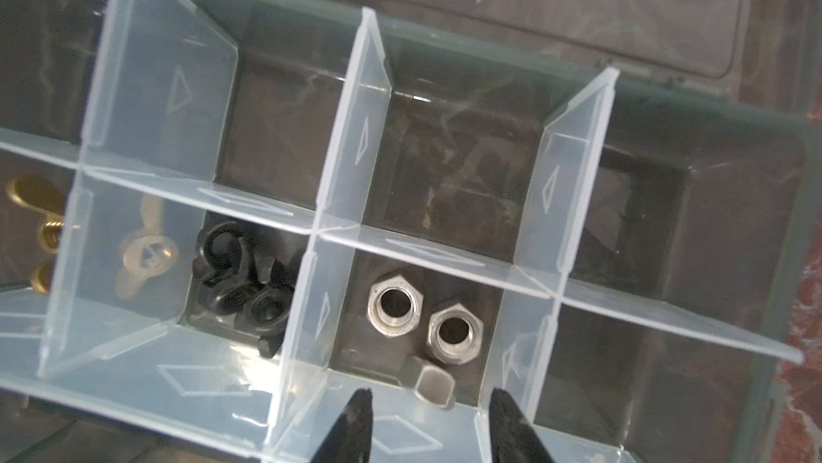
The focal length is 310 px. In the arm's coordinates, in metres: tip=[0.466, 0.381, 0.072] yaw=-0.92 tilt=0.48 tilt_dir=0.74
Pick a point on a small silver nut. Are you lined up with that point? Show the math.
Small silver nut: at (455, 343)
Spot straight below the gripper: (427, 351)
Error right in the image ≈ 0.012 m
Error up in the image ≈ 0.001 m
Image right, in the arm's axes = (cos(yaw), sin(yaw)) = (cos(-0.92), sin(-0.92)) = (0.606, -0.796)
Image up, in the arm's axes = (-sin(yaw), cos(yaw)) = (0.796, 0.606)
Move = error right × image right + error up × image up = 0.012 × (0.606, -0.796) + 0.001 × (0.796, 0.606) = (0.008, -0.009) m
Target = tip + move = (0.466, 0.381) + (0.008, -0.009) = (0.474, 0.372) m
Distance to move = √(0.008² + (-0.009)²) = 0.012 m
Lined up (within 0.02 m)? 0.012 < 0.02, so yes
